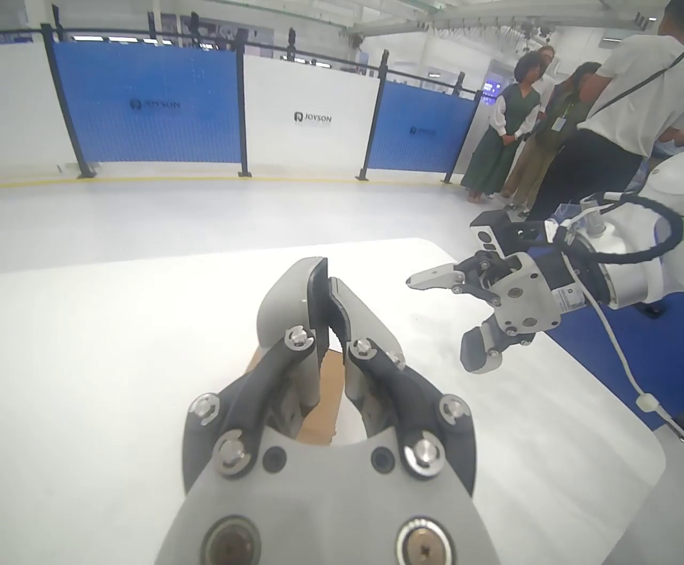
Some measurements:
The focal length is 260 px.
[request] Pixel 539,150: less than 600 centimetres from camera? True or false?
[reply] True.
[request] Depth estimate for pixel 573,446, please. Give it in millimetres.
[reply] Approximately 295 millimetres.
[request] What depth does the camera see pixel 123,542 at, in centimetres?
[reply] Approximately 18.0 centimetres.
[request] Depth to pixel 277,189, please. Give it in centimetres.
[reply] Approximately 266.5 centimetres.
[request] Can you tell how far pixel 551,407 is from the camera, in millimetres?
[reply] Approximately 335 millimetres.
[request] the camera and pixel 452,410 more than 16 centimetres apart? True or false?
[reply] False.
